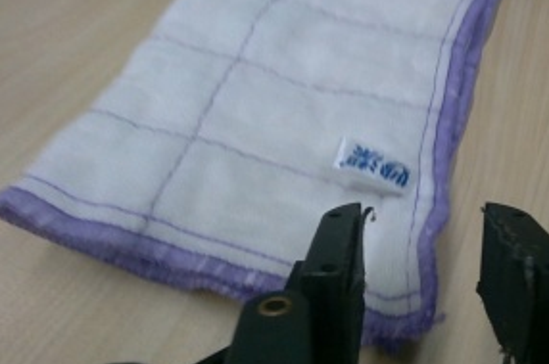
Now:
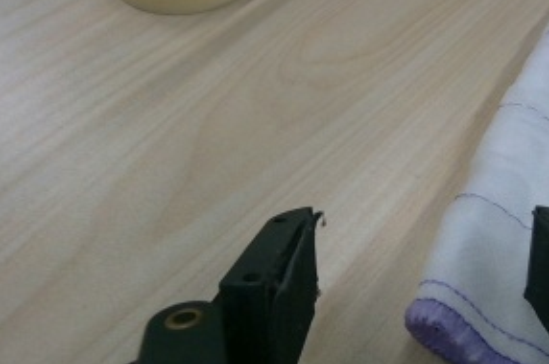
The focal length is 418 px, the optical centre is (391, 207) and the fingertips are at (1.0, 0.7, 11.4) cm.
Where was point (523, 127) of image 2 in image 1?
[150, 52]
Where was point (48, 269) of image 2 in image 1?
out of view
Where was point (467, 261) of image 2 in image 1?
[62, 159]
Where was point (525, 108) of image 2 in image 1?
[157, 37]
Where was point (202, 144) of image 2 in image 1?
out of view
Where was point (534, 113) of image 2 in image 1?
[165, 40]
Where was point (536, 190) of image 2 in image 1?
[154, 97]
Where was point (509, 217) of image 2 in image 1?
[119, 121]
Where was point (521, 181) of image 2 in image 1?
[140, 92]
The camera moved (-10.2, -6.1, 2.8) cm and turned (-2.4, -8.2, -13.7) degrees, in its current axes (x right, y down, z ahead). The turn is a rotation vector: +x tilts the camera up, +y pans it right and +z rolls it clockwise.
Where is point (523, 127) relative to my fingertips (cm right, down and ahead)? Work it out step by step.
Match in image 1: (150, 52)
Lens distortion: small
With the camera's turn undone = (150, 52) rotated by (2.4, 8.2, 13.7) degrees = (262, -2)
Disparity in x = 262 − 523 = -261 px
Pixels from centre = 262 − 391 = -129 px
Depth = (focal length × move right − pixels from centre × move ahead) ÷ disparity = (418 × (-10.2) − (-129) × 2.8) ÷ (-261) = (-4263.6 − (-361.2)) ÷ (-261) = -3902.4 ÷ (-261) = 15.0 cm
Right of the camera = (x − centre x) × depth ÷ focal length = (523 − 391) × 15.0 ÷ 418 = 4.7 cm
Down from the camera = (y − centre y) × depth ÷ focal length = (127 − 207) × 15.0 ÷ 418 = -2.9 cm
From the fingertips = (right, down, depth) − fingertips = (4.7, -2.9, 15.0) − (1.0, 0.7, 11.4) = (3.7, -3.6, 3.6) cm
Between the fingers? no
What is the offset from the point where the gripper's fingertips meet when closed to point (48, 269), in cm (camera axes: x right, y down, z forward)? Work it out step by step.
Match in image 1: out of view, so can't triangulate
Depth by eye ≈ 12.3 cm
Right of the camera = (x − centre x) × depth ÷ focal length = (48 − 391) × 12.3 ÷ 418 = -10.1 cm
Down from the camera = (y − centre y) × depth ÷ focal length = (269 − 207) × 12.3 ÷ 418 = 1.8 cm
From the fingertips = (right, down, depth) − fingertips = (-10.1, 1.8, 12.3) − (1.0, 0.7, 11.4) = (-11.1, 1.1, 0.9) cm
Between the fingers? no
